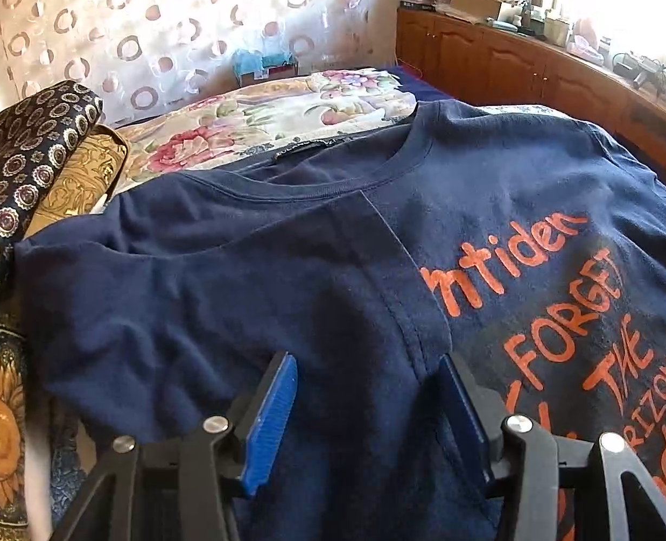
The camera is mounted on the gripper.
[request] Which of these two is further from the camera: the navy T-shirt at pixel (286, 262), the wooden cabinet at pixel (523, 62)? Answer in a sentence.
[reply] Given the navy T-shirt at pixel (286, 262) and the wooden cabinet at pixel (523, 62), the farther one from the lens is the wooden cabinet.
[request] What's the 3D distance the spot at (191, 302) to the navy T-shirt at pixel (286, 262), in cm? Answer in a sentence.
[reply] The direct distance between the spot at (191, 302) and the navy T-shirt at pixel (286, 262) works out to 5.0 cm.
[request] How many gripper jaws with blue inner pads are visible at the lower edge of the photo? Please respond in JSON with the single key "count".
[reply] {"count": 2}
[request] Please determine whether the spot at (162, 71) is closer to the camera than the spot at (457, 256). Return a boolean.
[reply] false
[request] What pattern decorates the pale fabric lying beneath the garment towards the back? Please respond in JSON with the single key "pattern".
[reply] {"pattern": "floral"}
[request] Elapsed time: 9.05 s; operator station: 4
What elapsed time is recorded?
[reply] 9.05 s
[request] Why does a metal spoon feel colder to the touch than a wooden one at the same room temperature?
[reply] Metal conducts heat away from the hand more quickly than wood does.
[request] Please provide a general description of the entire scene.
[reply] A dark blue shirt with orange lettering is spread out over floral fabric, with one of its sleeves lying across the front. Two dark gripper jaws reach in from the lower edge, and patterned fabrics lie at the left. Behind are a pale curtain with a ring pattern and a wooden cabinet with assorted items on top.
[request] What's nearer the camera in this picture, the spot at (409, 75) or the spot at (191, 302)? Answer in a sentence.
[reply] Of the spot at (409, 75) and the spot at (191, 302), the shallower in depth is the spot at (191, 302).
